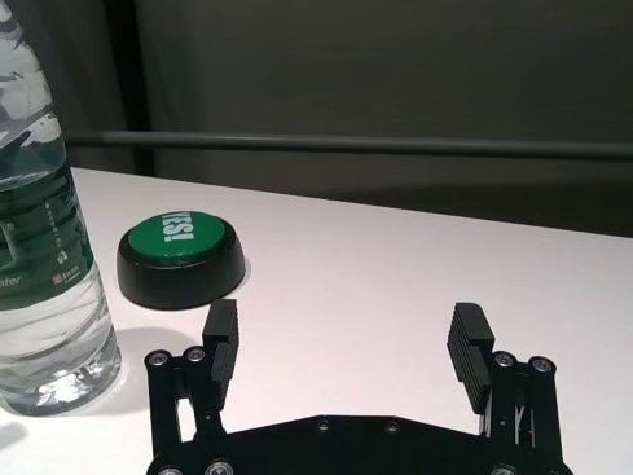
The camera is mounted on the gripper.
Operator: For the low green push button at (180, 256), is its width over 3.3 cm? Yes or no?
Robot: Yes.
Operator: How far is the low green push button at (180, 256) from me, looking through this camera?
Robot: The depth is 322 mm.
